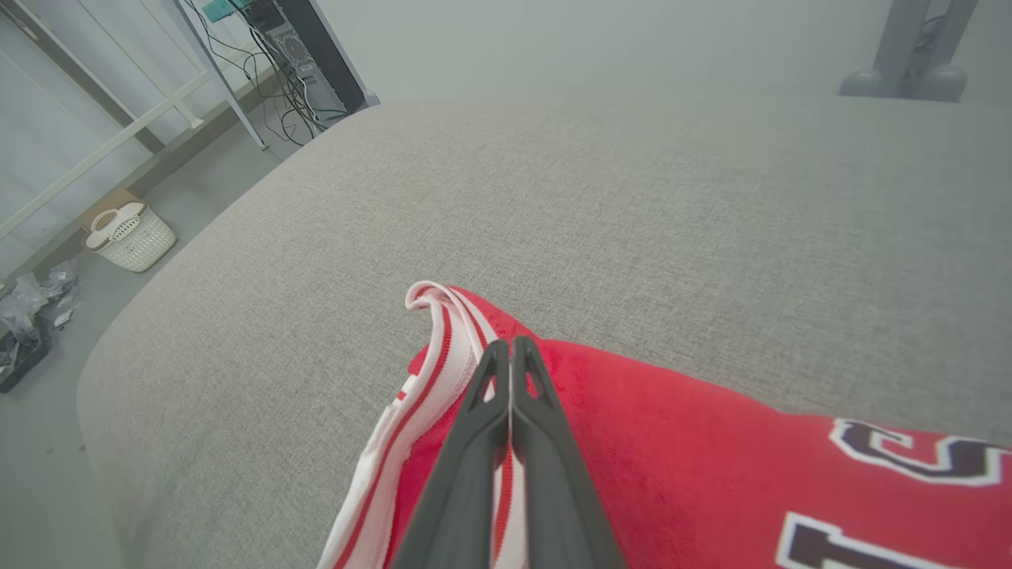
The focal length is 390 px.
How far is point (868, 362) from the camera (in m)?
0.129
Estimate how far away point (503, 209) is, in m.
0.253
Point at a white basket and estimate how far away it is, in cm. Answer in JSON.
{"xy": [130, 235], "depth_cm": 126.6}
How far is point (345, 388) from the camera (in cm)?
19.9
